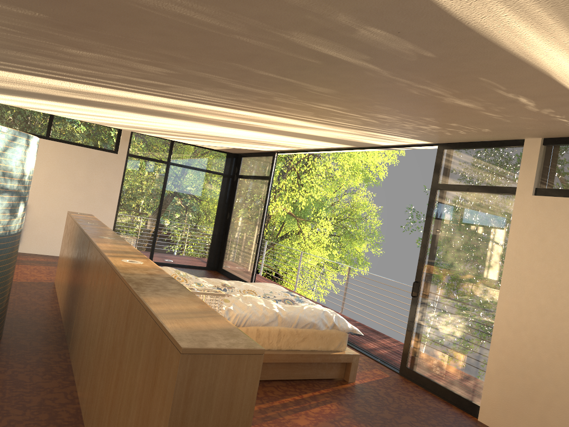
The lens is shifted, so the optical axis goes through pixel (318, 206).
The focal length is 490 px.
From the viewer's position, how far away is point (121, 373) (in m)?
2.34

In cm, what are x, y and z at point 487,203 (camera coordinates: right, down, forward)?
(156, -3, 457)

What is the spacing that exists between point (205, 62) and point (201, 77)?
296 millimetres

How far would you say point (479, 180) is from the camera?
4.68 metres

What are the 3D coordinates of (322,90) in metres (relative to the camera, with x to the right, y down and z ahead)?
(0.02, -0.55, 2.33)

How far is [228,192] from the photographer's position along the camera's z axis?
10.3 m

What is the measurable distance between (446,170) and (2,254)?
404cm

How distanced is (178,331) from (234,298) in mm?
2659

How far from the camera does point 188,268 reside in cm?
989

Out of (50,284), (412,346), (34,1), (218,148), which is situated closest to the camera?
(34,1)

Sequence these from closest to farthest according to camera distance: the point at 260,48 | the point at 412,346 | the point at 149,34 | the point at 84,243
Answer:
the point at 149,34 → the point at 260,48 → the point at 84,243 → the point at 412,346

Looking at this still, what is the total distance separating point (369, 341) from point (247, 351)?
4.87 meters

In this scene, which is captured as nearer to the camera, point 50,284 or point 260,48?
point 260,48

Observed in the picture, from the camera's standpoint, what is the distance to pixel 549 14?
116cm

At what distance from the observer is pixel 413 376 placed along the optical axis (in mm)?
5000

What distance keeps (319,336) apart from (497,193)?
2088mm

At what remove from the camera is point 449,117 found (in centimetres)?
307

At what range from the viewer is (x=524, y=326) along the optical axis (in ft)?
13.1

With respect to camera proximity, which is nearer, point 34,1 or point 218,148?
point 34,1

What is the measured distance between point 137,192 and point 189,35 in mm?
8478

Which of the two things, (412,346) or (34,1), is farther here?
(412,346)

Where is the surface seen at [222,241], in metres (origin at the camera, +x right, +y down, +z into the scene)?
(-2.02, 0.74, 10.29)

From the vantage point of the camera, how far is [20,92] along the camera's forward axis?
9.23 feet
